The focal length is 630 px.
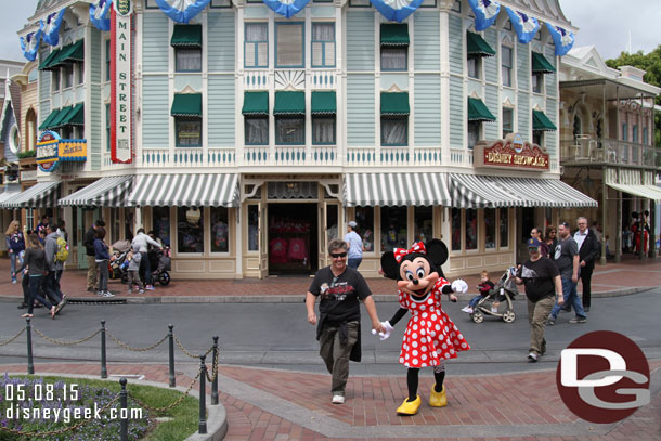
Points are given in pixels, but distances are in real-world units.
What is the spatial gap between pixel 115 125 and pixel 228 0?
204 inches

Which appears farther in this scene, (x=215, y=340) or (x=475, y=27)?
(x=475, y=27)

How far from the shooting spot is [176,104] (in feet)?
63.3

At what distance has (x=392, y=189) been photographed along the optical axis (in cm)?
1881

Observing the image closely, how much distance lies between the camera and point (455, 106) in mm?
19891

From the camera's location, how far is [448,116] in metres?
19.5

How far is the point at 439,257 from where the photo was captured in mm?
7102

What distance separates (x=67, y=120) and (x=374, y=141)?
34.7ft

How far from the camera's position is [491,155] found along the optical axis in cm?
2025

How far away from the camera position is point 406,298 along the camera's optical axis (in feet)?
22.7

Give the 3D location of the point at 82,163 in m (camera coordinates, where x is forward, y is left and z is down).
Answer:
(22.17, 8.77, -2.03)

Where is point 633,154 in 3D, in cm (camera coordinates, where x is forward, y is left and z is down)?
(2827, -1368, -298)

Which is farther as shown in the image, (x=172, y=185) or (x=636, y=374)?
(x=172, y=185)

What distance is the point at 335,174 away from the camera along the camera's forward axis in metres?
19.6

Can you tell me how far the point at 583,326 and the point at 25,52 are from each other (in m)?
22.0

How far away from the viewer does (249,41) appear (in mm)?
19172

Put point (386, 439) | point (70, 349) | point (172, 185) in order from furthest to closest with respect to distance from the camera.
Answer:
1. point (172, 185)
2. point (70, 349)
3. point (386, 439)

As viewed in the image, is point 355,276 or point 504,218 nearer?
point 355,276

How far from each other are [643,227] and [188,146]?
20.5m

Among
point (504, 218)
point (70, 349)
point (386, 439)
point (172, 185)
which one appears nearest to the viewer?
point (386, 439)

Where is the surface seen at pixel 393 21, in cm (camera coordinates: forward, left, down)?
(1933, -196, -616)

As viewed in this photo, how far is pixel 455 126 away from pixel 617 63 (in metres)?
29.0

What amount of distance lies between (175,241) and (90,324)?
24.1ft
